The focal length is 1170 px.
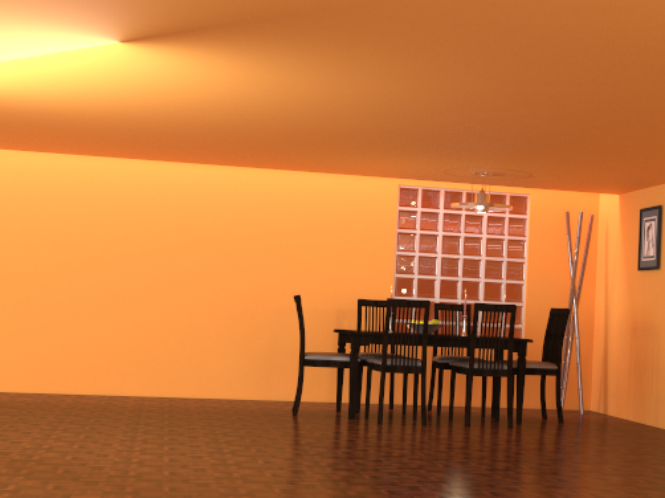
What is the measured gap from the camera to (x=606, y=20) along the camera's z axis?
3872 mm

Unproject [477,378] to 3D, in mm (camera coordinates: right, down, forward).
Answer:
(1148, 1022, 9225)

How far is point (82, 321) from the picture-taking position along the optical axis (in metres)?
8.84

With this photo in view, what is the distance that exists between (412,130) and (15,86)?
2.07 m

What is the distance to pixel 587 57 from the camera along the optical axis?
14.5 feet

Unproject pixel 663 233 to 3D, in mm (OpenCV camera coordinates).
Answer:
(2332, -108, 8141)

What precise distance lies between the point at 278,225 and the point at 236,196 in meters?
0.39

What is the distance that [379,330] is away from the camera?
28.3 feet

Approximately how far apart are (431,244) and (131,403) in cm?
262

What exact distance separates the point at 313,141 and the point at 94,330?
2703mm

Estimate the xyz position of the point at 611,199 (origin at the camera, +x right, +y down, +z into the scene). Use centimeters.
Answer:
(221, -39, 917)

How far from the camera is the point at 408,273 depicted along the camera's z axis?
9.20m

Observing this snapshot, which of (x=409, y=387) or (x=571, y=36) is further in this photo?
(x=409, y=387)

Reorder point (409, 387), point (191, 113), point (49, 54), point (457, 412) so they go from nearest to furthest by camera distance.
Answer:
point (49, 54) → point (191, 113) → point (457, 412) → point (409, 387)

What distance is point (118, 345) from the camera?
349 inches

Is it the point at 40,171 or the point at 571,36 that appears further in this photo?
the point at 40,171

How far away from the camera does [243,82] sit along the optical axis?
538 centimetres

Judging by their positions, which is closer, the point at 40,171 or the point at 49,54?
the point at 49,54

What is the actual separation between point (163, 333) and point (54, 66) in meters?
3.89

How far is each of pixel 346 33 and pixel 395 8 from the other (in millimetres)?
430

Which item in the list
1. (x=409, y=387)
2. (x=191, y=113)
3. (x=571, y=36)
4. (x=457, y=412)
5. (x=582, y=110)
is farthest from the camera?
(x=409, y=387)

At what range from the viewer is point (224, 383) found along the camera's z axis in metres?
8.95

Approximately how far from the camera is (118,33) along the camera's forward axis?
456cm
